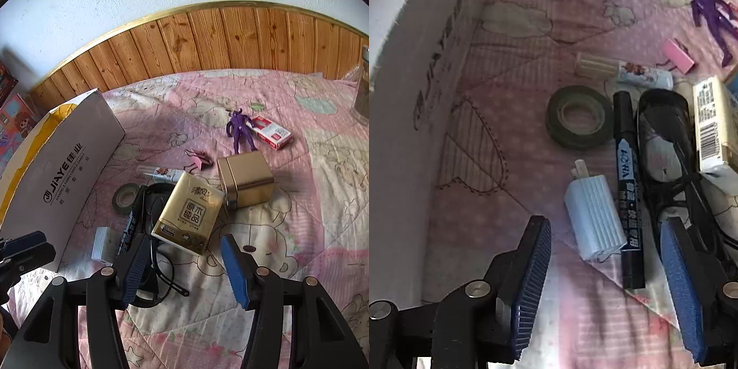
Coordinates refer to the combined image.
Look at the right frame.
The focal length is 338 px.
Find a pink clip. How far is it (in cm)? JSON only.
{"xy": [680, 52], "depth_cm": 27.5}
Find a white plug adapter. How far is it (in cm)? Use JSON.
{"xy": [593, 216], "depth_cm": 18.9}
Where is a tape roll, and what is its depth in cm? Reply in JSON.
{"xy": [579, 114], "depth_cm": 23.3}
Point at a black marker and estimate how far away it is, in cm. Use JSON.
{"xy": [627, 185], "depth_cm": 20.8}
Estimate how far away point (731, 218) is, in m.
0.23
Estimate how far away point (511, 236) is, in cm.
18.5
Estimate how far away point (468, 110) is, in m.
0.21
